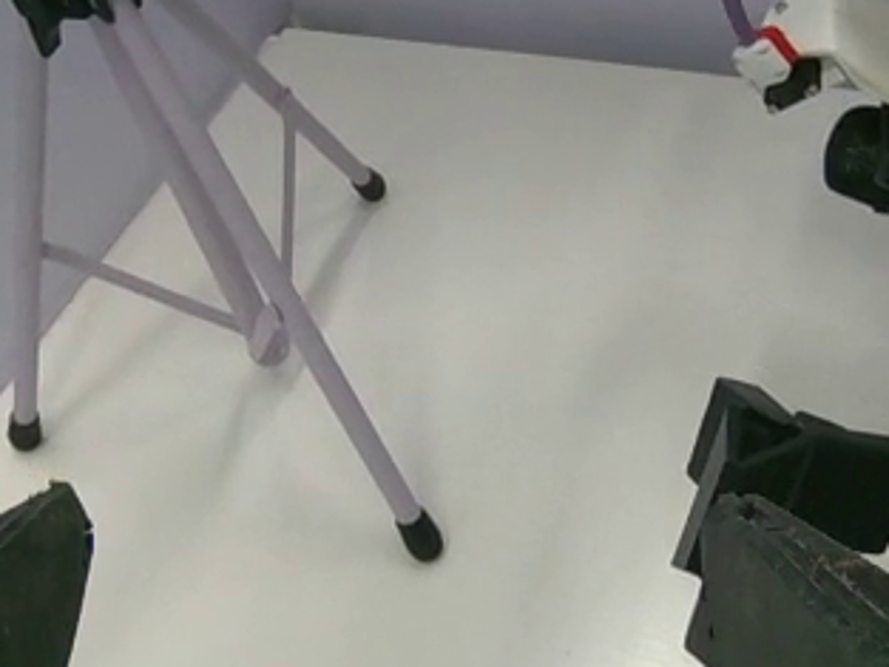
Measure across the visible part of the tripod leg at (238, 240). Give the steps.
Physical size ≈ 29.7 cm
Opposite edges: (114, 24), (423, 560)
Apparent size = √((423 - 114)² + (560 - 24)²) = 619 px
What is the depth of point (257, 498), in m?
0.63
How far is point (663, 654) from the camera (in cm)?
53.2
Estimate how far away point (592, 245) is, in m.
0.70
